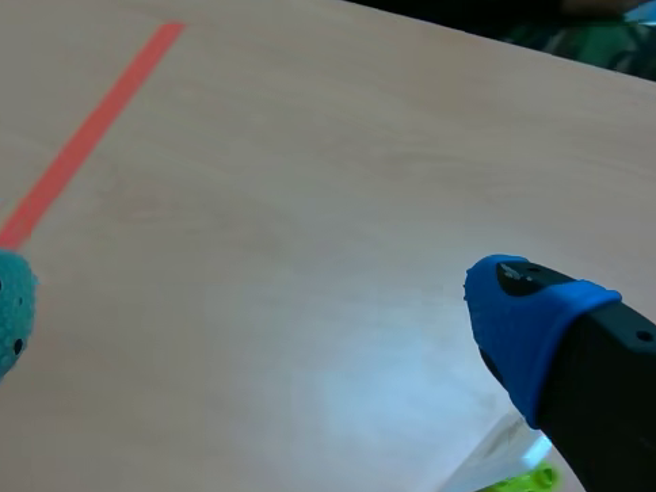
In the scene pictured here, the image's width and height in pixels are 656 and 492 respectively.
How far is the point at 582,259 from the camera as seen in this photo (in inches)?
15.03

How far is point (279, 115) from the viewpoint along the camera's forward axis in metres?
0.428

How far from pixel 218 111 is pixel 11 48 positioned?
19.2 cm

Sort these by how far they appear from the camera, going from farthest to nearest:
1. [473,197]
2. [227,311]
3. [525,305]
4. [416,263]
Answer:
[473,197] → [416,263] → [227,311] → [525,305]

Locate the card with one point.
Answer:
(495, 458)

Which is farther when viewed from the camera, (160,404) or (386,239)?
(386,239)

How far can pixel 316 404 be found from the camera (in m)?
0.301

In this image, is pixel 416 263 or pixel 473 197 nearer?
pixel 416 263

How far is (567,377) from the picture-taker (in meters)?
0.086

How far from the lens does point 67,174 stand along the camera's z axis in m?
0.370

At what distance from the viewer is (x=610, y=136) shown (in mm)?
457

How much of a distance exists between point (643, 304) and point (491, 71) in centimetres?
24.3

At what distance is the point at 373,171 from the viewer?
0.406 meters

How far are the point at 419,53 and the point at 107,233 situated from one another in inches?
12.59

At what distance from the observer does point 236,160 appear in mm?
396

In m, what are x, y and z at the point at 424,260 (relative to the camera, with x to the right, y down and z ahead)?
(0.066, 0.010, 0.366)

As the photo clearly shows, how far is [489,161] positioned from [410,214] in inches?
3.54

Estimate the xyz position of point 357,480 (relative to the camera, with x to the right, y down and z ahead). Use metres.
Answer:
(0.015, 0.126, 0.281)
